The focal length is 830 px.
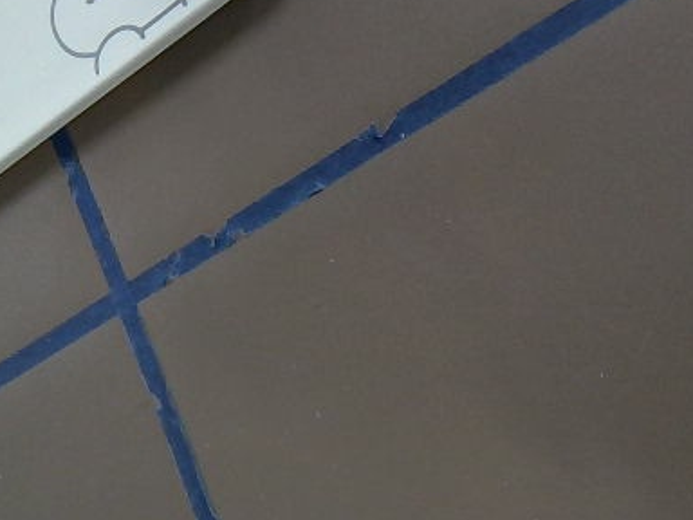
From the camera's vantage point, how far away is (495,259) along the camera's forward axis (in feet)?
0.899

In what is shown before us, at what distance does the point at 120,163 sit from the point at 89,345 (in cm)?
7.7

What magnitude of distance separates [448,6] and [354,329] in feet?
0.383

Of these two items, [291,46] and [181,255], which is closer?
[291,46]

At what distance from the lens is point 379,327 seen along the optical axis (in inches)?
11.55

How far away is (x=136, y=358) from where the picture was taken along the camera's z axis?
34.4 centimetres

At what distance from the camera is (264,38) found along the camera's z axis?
1.039 feet

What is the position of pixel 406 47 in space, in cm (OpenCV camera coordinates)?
(2.1, -7.4, 29.0)

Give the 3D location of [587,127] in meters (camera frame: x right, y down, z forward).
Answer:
(0.076, -0.042, 0.260)

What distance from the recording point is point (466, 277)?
0.914ft

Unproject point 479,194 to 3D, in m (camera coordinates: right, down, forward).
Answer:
(0.044, -0.022, 0.277)

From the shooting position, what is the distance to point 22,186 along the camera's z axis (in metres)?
0.374

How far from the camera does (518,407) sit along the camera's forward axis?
10.63 inches

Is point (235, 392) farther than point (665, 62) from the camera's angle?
Yes

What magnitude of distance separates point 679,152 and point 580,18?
0.175 feet

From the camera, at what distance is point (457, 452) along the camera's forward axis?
280 millimetres

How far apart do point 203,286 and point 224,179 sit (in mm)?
42

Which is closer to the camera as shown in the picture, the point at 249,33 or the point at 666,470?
the point at 666,470

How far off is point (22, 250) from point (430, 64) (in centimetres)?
20.1

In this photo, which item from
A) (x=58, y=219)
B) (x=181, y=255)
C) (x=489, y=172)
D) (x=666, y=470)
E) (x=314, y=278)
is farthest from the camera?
(x=58, y=219)

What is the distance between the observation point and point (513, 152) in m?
0.272

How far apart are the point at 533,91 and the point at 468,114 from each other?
0.076 feet

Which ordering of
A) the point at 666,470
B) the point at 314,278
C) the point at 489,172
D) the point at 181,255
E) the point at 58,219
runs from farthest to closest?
the point at 58,219
the point at 181,255
the point at 314,278
the point at 489,172
the point at 666,470
